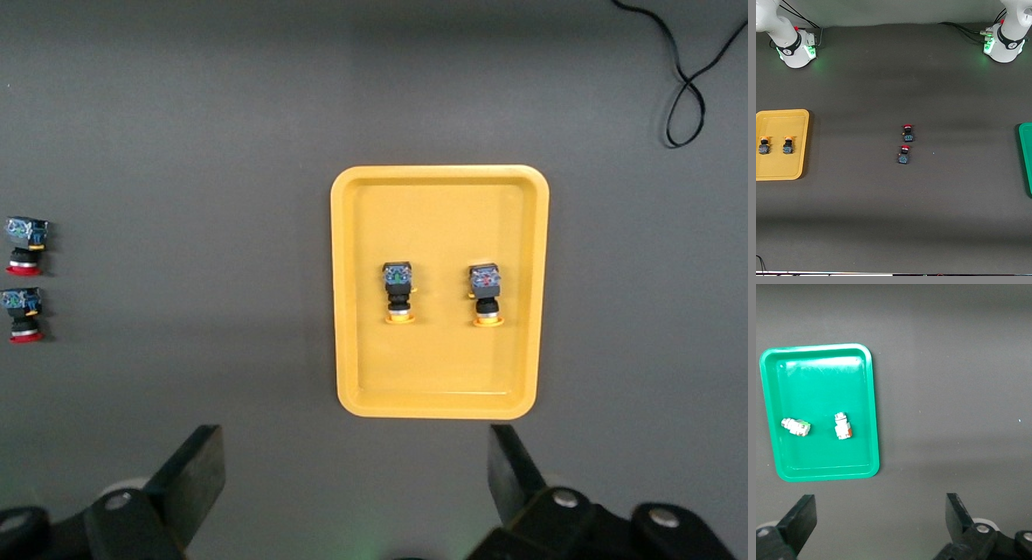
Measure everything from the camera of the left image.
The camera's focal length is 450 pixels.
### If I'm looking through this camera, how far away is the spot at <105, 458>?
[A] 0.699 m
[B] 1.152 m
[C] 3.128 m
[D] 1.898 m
[A]

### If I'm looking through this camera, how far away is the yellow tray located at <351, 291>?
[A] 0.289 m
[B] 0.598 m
[B]

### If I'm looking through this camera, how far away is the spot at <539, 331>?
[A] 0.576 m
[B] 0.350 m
[A]

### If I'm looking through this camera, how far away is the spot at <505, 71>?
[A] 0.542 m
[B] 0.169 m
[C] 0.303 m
[A]

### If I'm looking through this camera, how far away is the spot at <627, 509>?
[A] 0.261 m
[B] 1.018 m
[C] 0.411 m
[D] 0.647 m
[D]

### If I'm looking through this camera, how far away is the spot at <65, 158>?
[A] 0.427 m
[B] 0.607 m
[B]

